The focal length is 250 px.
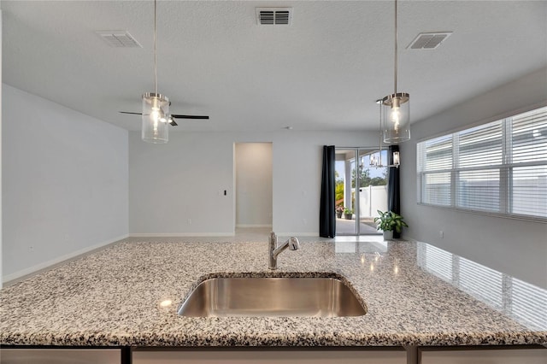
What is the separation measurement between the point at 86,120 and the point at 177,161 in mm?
1999

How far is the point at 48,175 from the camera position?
4.00 metres

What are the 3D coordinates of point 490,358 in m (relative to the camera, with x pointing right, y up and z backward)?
(0.64, -0.52, -0.73)

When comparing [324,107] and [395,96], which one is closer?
[395,96]

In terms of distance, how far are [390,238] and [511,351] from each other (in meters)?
5.67

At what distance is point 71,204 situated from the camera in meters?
4.47

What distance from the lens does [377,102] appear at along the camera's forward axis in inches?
158

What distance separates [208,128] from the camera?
591cm

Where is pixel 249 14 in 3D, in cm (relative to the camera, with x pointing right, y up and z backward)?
(-20, 134, -197)

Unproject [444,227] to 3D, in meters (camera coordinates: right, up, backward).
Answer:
(3.23, -0.86, -4.62)

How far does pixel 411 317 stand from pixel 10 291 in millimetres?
1527

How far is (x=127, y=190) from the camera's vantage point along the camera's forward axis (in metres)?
6.21

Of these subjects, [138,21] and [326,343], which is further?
[138,21]

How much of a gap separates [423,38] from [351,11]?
0.81 m

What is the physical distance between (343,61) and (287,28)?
2.78ft

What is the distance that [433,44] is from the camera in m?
2.32

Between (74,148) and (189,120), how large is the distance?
212 centimetres

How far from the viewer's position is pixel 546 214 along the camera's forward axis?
2.89 meters

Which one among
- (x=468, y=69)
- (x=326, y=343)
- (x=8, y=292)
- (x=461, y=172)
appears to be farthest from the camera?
(x=461, y=172)

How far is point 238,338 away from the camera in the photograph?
2.31 feet

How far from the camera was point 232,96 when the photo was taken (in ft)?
12.5

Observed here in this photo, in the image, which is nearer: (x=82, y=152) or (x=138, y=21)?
(x=138, y=21)

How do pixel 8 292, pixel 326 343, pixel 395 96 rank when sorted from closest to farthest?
1. pixel 326 343
2. pixel 8 292
3. pixel 395 96
